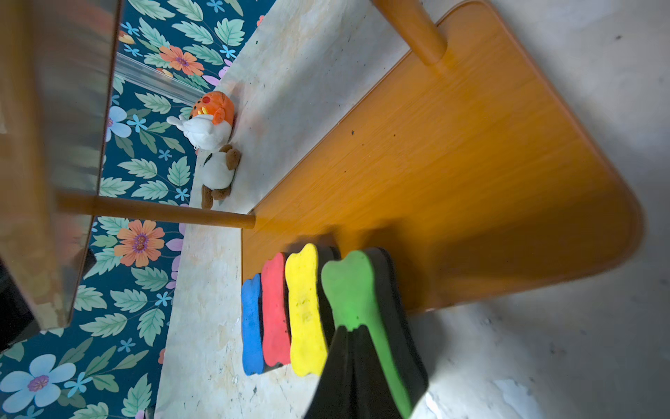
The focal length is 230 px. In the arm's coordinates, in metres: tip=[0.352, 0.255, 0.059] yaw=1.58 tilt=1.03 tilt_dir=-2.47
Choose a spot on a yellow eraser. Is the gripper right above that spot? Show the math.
Yellow eraser: pixel (308, 339)
Going straight down, the gripper lands at: (368, 332)
Offset right in the picture ~ -0.051 m
Offset up in the picture ~ -0.012 m
Picture right, in the arm's axes = (cos(yaw), sin(yaw)) = (cos(1.58), sin(1.58)) = (-0.009, 1.000)
Picture up, in the arm's axes = (-sin(yaw), cos(yaw)) = (-1.000, -0.009)
Move = offset right * picture right + offset up * picture up = -0.051 * (-0.009, 1.000) + (-0.012) * (-1.000, -0.009) = (0.012, -0.051) m
Target = tip + move = (0.352, 0.255) + (0.012, -0.051) = (0.364, 0.204) m
Length of the move = sqrt(0.012**2 + (-0.051)**2) = 0.052 m
Lined up (within 0.02 m)? 0.052 >= 0.02, so no
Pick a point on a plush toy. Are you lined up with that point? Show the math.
Plush toy: pixel (206, 128)
Going straight down, the gripper lands at: (368, 332)
Offset right in the picture ~ -0.313 m
Offset up in the picture ~ 0.231 m
Picture right, in the arm's axes = (cos(yaw), sin(yaw)) = (cos(1.58), sin(1.58)) = (-0.009, 1.000)
Picture up, in the arm's axes = (-sin(yaw), cos(yaw)) = (-1.000, -0.009)
Move = offset right * picture right + offset up * picture up = -0.313 * (-0.009, 1.000) + 0.231 * (-1.000, -0.009) = (-0.228, -0.315) m
Target = tip + move = (0.352, 0.255) + (-0.228, -0.315) = (0.124, -0.060) m
Length of the move = sqrt((-0.228)**2 + (-0.315)**2) = 0.389 m
Lined up (within 0.02 m)? 0.389 >= 0.02, so no
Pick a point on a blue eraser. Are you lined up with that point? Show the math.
Blue eraser: pixel (252, 339)
Going straight down, the gripper lands at: (368, 332)
Offset right in the picture ~ -0.126 m
Offset up in the picture ~ -0.024 m
Picture right, in the arm's axes = (cos(yaw), sin(yaw)) = (cos(1.58), sin(1.58)) = (-0.009, 1.000)
Picture up, in the arm's axes = (-sin(yaw), cos(yaw)) = (-1.000, -0.009)
Move = offset right * picture right + offset up * picture up = -0.126 * (-0.009, 1.000) + (-0.024) * (-1.000, -0.009) = (0.025, -0.126) m
Target = tip + move = (0.352, 0.255) + (0.025, -0.126) = (0.377, 0.129) m
Length of the move = sqrt(0.025**2 + (-0.126)**2) = 0.128 m
Lined up (within 0.02 m)? 0.128 >= 0.02, so no
